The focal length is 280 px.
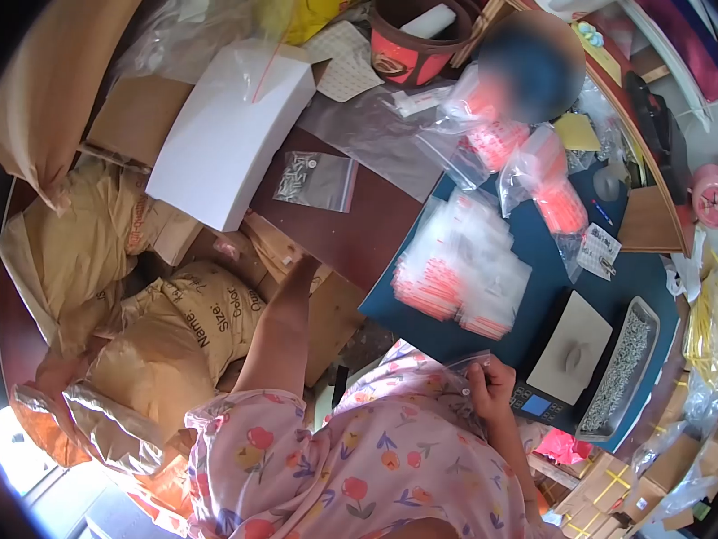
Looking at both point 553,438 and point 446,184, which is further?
point 553,438

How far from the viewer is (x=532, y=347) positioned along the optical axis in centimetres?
34.1

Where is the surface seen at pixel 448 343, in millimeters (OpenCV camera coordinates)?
(119, 100, 346)

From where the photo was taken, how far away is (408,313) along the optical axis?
0.337m

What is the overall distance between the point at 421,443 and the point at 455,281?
19.6 centimetres

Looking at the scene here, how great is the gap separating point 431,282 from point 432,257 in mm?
30

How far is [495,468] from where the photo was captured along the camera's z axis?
0.733 ft

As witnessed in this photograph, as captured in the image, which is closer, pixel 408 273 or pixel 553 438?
pixel 408 273

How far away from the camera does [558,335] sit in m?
0.322

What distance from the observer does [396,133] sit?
13.10 inches

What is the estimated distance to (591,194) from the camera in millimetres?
352

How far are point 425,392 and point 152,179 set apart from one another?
514mm

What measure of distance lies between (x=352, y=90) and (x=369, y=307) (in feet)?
0.955

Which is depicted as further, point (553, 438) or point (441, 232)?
point (553, 438)

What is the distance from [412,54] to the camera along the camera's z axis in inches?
9.77

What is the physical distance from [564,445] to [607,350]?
422mm

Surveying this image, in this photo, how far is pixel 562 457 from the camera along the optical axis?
20.84 inches

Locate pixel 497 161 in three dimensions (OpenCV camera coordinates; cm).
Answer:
(18.6, -14.8, 32.0)

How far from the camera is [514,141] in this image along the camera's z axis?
0.309 m

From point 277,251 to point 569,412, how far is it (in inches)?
30.18

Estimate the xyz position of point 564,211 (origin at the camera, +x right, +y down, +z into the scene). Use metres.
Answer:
(0.300, -0.086, 0.316)
